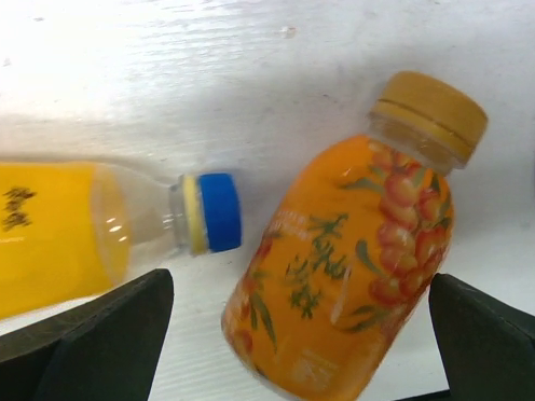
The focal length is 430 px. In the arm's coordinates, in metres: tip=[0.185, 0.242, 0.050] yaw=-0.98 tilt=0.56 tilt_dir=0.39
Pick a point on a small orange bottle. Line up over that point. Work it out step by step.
Small orange bottle: at (353, 247)
Going straight down, the gripper lands at: (301, 280)
Error right in the image ~ 0.014 m
Error up in the image ~ 0.019 m
Image right, in the arm's axes = (cos(yaw), sin(yaw)) = (cos(-0.98), sin(-0.98)) = (0.557, -0.830)
Image up, in the arm's axes = (-sin(yaw), cos(yaw)) = (0.830, 0.557)
Move = error right * image right + error up * image up = 0.014 * (0.557, -0.830) + 0.019 * (0.830, 0.557) = (0.024, -0.001) m
New position = tip + move = (0.185, 0.242) + (0.024, -0.001) = (0.209, 0.241) m
Distance to move = sqrt(0.024**2 + (-0.001)**2) = 0.024 m
Lined up already (within 0.02 m)? 0.024 >= 0.02, so no
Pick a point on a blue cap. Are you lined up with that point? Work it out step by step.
Blue cap: at (219, 201)
Going straight down, the gripper lands at: (301, 280)
Error right in the image ~ -0.028 m
Error up in the image ~ 0.025 m
Image right, in the arm's axes = (cos(yaw), sin(yaw)) = (cos(-0.98), sin(-0.98)) = (0.557, -0.830)
Image up, in the arm's axes = (-sin(yaw), cos(yaw)) = (0.830, 0.557)
Move = error right * image right + error up * image up = -0.028 * (0.557, -0.830) + 0.025 * (0.830, 0.557) = (0.005, 0.037) m
New position = tip + move = (0.185, 0.242) + (0.005, 0.037) = (0.190, 0.279) m
Distance to move = sqrt(0.005**2 + 0.037**2) = 0.037 m
Lined up (within 0.02 m)? 0.037 >= 0.02, so no
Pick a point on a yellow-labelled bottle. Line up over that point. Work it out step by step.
Yellow-labelled bottle: at (60, 231)
Going straight down, the gripper lands at: (301, 280)
Error right in the image ~ -0.075 m
Error up in the image ~ 0.021 m
Image right, in the arm's axes = (cos(yaw), sin(yaw)) = (cos(-0.98), sin(-0.98)) = (0.557, -0.830)
Image up, in the arm's axes = (-sin(yaw), cos(yaw)) = (0.830, 0.557)
Move = error right * image right + error up * image up = -0.075 * (0.557, -0.830) + 0.021 * (0.830, 0.557) = (-0.024, 0.074) m
New position = tip + move = (0.185, 0.242) + (-0.024, 0.074) = (0.161, 0.316) m
Distance to move = sqrt((-0.024)**2 + 0.074**2) = 0.078 m
Lined up already (within 0.02 m)? 0.078 >= 0.02, so no
